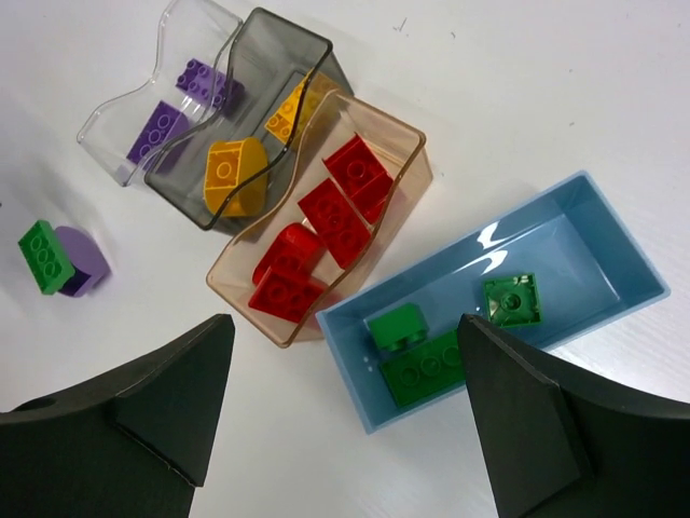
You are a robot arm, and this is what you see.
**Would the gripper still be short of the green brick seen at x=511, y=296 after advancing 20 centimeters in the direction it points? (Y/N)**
N.

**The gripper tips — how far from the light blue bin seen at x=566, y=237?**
19.9 centimeters.

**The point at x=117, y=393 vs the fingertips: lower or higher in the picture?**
Lower.

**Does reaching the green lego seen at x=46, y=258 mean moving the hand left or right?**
Left.

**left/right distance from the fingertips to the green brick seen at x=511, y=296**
Right by 10.4 centimeters.

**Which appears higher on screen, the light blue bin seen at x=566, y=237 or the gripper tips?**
The light blue bin seen at x=566, y=237.

